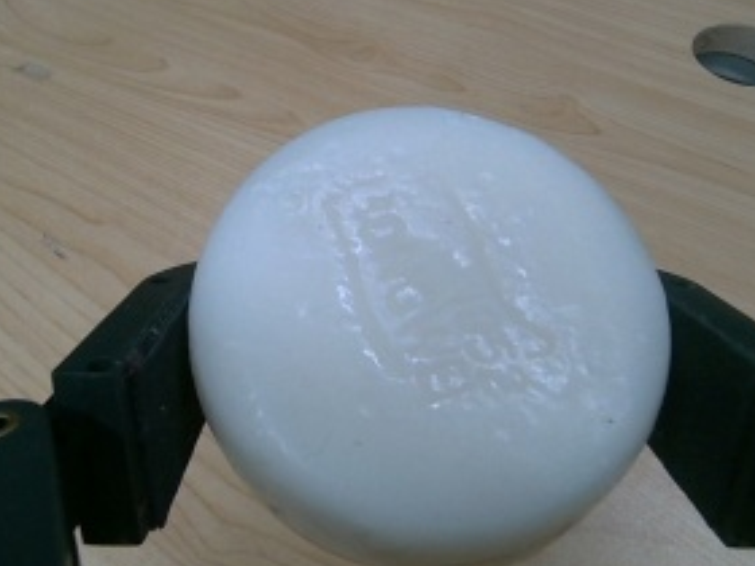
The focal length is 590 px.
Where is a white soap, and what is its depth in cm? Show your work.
Location: (430, 327)
Endpoints: (258, 170), (591, 503)
Apparent span = √((591 - 258)² + (503 - 170)²) = 471 px
Actual span ≈ 6.1 cm
Depth = focal length · actual span / apparent span = 590 · 6.1 / 471 = 7.6 cm
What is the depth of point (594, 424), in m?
0.069
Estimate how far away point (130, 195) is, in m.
0.261
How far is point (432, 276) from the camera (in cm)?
7.5
